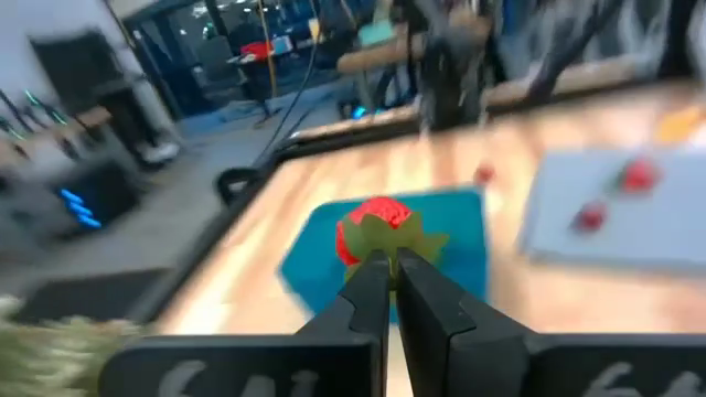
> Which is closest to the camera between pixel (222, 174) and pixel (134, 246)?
Of pixel (134, 246) and pixel (222, 174), the one nearer the lens is pixel (222, 174).
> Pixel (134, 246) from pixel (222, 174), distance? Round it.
Measured in 3D, the distance from pixel (134, 246) to pixel (222, 174) is 2.3 m.
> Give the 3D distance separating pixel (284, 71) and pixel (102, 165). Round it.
Taking depth into account, pixel (284, 71) and pixel (102, 165) are 2.0 m apart.
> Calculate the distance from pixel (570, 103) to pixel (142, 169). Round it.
Pixel (570, 103) and pixel (142, 169) are 4.1 m apart.
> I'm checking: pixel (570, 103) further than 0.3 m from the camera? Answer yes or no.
yes
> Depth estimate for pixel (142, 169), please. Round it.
In this image, the depth of pixel (142, 169) is roughly 3.8 m.
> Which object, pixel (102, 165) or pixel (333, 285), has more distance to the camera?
Between pixel (333, 285) and pixel (102, 165), the one that lies farther from the camera is pixel (102, 165).
